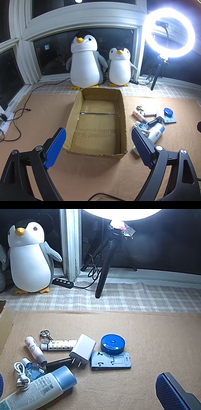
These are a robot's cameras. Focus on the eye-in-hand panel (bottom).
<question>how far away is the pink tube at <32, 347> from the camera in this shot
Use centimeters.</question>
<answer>34.9 cm.</answer>
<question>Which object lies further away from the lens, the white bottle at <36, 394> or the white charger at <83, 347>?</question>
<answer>The white charger.</answer>
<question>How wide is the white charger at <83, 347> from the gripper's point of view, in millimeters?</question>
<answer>37 mm.</answer>
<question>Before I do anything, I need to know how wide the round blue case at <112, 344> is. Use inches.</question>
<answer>2.0 in.</answer>
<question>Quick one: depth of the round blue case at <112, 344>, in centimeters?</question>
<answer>35.6 cm.</answer>
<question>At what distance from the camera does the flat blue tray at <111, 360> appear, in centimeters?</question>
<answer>33.8 cm.</answer>
